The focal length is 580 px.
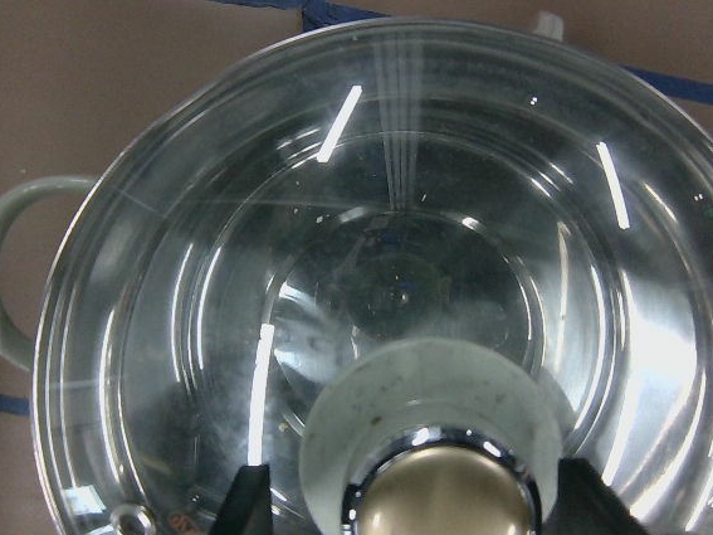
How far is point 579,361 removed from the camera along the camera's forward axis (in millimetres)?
262

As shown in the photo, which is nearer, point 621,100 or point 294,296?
point 621,100

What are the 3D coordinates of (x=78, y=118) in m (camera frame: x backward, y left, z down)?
(-0.305, 0.143, -0.076)

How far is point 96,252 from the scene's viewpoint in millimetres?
183

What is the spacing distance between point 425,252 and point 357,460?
0.15 m

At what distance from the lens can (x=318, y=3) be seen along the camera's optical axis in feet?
0.96

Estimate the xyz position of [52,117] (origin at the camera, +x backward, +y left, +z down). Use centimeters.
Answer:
(-30.5, 15.7, -7.7)

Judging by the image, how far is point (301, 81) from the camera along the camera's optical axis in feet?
0.57

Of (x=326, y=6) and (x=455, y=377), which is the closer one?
(x=455, y=377)

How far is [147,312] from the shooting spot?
0.21 metres

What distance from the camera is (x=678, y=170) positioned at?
17.5cm

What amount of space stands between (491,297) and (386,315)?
0.05 metres

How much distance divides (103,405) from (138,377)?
0.02 meters

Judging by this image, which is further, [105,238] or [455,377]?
[105,238]

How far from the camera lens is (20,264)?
317 millimetres

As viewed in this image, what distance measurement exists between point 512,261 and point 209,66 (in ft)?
0.59

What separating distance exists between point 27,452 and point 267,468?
259mm

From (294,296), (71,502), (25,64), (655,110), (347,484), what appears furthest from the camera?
(25,64)

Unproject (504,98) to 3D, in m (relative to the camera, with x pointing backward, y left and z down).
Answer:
(-0.180, -0.046, -0.052)

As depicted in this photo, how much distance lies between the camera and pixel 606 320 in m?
0.25

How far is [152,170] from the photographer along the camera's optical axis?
178 mm

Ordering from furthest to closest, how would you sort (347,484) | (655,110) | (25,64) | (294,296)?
(25,64) → (294,296) → (655,110) → (347,484)

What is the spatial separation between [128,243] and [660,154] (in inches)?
6.56
